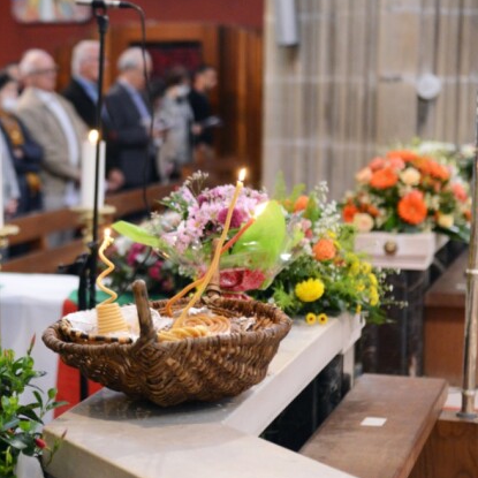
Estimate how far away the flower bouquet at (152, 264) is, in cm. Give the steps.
Endpoints: (107, 252), (189, 282)
Actual size ≈ 25.8 cm
Apparent size = √((189 - 107)² + (282 - 252)²) = 87 px
Focal length ≈ 1270 px
Distance from the camera = focal length × actual size / apparent size = 1270 × 25.8 / 87 = 376.6 cm
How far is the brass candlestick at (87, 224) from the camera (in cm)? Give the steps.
Endpoints: (72, 211), (116, 211)
Actual size ≈ 14.1 cm
Apparent size = 116 - 72 = 44 px
Distance from the camera = focal length × actual size / apparent size = 1270 × 14.1 / 44 = 407.0 cm
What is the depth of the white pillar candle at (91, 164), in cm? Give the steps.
Endpoints: (94, 130), (91, 208)
Actual size ≈ 25.0 cm
Apparent size = √((94 - 91)² + (208 - 130)²) = 78 px
Distance from the camera = focal length × actual size / apparent size = 1270 × 25.0 / 78 = 407.1 cm
